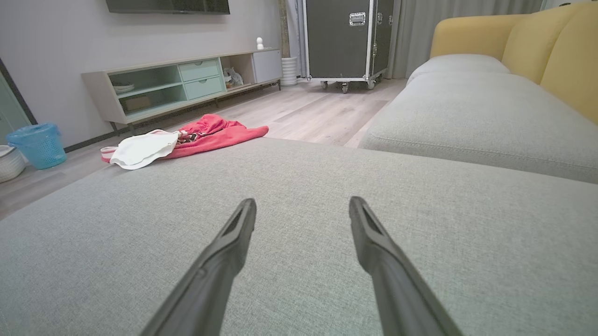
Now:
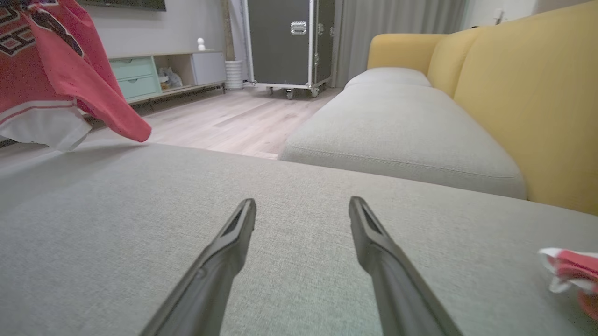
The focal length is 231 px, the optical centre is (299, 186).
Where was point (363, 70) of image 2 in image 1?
[426, 58]
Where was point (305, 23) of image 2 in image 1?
[364, 14]
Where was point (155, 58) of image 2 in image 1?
[221, 59]
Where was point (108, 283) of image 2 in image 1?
[283, 245]
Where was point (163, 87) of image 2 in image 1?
[227, 86]
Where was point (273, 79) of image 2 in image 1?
[329, 73]
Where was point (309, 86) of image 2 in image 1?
[366, 78]
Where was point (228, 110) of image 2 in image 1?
[286, 106]
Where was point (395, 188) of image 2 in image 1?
[517, 177]
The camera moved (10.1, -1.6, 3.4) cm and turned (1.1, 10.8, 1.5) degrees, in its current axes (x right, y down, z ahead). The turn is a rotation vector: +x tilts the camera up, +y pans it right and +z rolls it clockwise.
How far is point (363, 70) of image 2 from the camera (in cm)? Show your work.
Match in image 1: (426, 58)
Lens distortion: small
With the camera's turn undone = (426, 58) rotated by (-1.1, -10.8, -1.5) degrees = (370, 71)
Parallax in x = 370 - 363 = 7 px, too small to triangulate
Depth by eye ≈ 321.4 cm
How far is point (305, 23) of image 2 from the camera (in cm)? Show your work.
Match in image 1: (364, 14)
Lens distortion: small
With the camera's turn undone = (364, 14) rotated by (-1.1, -10.8, -1.5) degrees = (314, 25)
Parallax in x = 314 - 305 = 9 px, too small to triangulate
Depth by eye ≈ 220.9 cm
